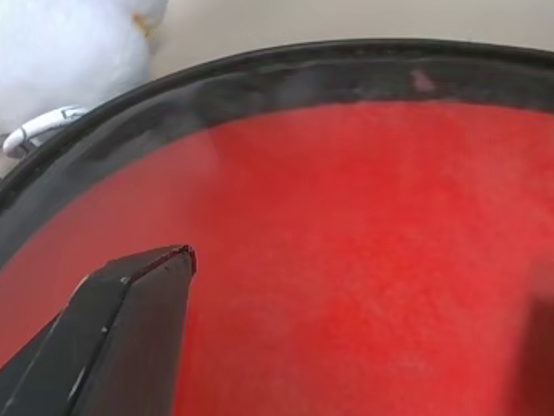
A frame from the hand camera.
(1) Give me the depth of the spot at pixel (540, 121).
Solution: Around 13.0 cm.
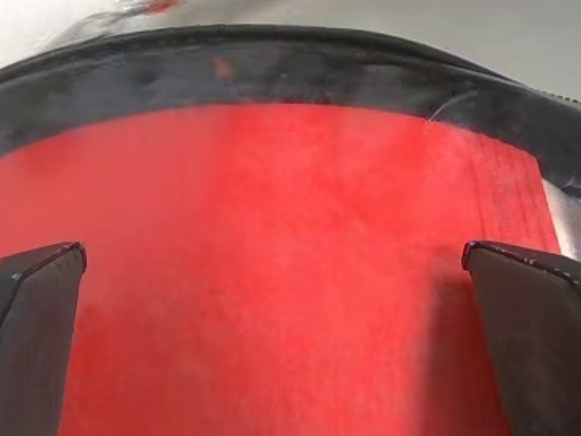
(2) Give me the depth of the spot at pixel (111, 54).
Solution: Around 13.8 cm.
